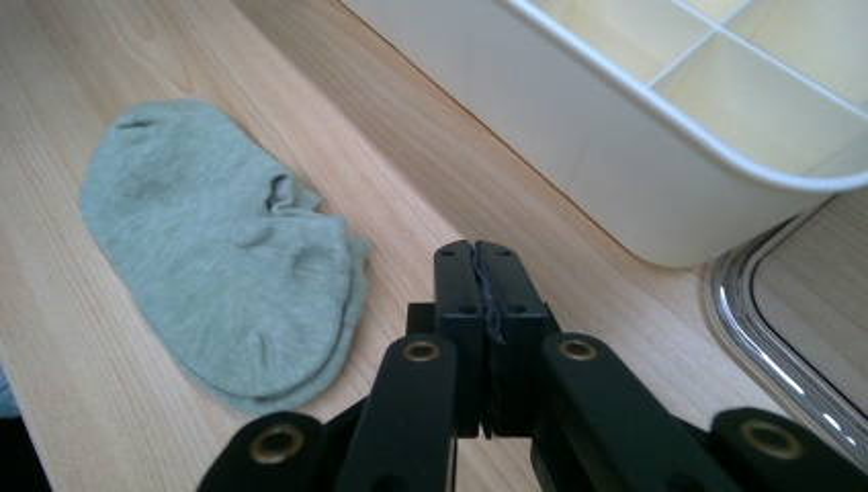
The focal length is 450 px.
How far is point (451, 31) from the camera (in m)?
0.162
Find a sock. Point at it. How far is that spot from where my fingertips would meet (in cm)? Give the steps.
Where the fingertips would meet: at (468, 271), depth ≈ 11.2 cm
Sock: at (236, 263), depth ≈ 17.8 cm
Ahead = object depth − fingertip depth = 17.8 − 11.2 = 6.6 cm
Right of the fingertips ≈ -8.8 cm
Down from the fingertips ≈ 0.1 cm
Total distance = √(ahead² + right² + down²) = √(6.6² + (-8.8)² + 0.1²) = 11.0 cm
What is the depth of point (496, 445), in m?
0.153
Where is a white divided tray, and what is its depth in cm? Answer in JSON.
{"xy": [623, 117], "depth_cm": 12.0}
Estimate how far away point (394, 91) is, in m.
0.213
